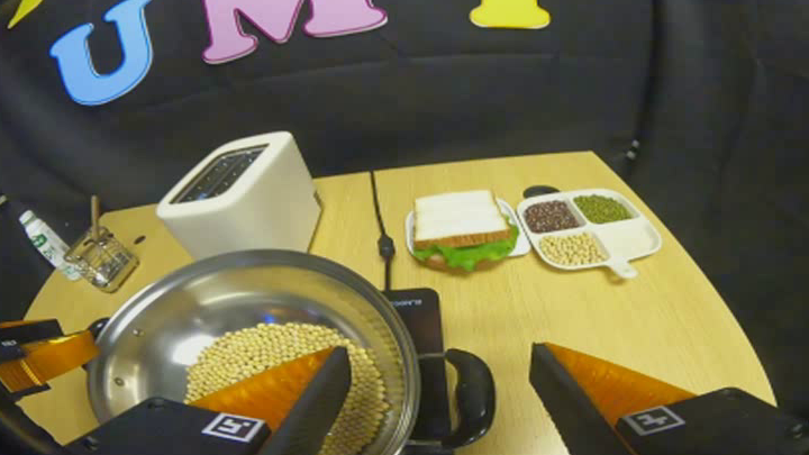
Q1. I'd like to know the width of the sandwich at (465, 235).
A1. 4.4 in

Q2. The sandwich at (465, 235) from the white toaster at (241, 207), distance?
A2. 9.2 in

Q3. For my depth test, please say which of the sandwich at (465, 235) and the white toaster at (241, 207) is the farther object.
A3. the sandwich

